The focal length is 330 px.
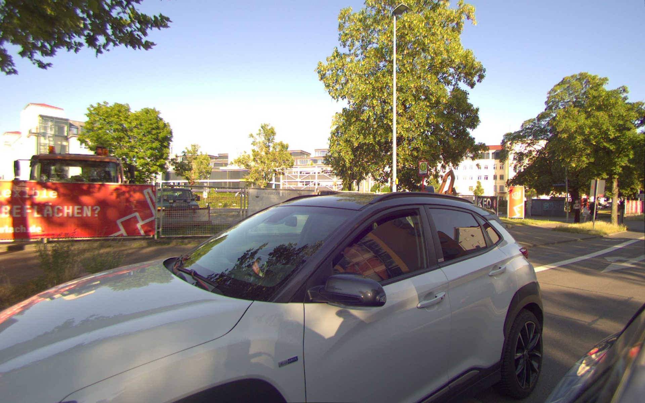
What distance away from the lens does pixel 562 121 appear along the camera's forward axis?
2031 cm

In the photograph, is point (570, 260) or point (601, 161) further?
point (601, 161)

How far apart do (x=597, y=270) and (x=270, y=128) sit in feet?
90.5

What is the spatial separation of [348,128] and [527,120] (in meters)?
32.1

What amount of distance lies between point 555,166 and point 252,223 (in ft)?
131

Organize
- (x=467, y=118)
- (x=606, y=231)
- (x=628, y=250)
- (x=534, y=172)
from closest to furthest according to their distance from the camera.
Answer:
(x=628, y=250) < (x=467, y=118) < (x=606, y=231) < (x=534, y=172)

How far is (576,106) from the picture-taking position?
20.6 metres

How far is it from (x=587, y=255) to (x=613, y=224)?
45.1 ft

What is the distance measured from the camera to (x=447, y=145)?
17.6 metres

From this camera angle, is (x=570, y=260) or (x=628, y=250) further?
(x=628, y=250)

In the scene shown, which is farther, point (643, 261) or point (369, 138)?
point (369, 138)

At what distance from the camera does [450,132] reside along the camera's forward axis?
1804 cm

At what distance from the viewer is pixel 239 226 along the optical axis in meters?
2.48

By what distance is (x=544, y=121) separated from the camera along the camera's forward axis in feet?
125

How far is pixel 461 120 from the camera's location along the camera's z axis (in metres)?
15.9

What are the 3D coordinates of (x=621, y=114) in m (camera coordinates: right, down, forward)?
(19.48, -5.17, 21.43)

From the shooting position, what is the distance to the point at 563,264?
8.43m

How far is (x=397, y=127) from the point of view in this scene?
48.2ft

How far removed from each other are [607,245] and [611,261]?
4.63 meters

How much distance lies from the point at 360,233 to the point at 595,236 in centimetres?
1825

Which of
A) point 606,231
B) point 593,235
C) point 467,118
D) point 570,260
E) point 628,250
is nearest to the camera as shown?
point 570,260

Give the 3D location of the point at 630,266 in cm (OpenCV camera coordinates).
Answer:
(784, 166, 838)

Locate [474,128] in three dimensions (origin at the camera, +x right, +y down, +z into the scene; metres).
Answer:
(7.16, -3.05, 15.27)
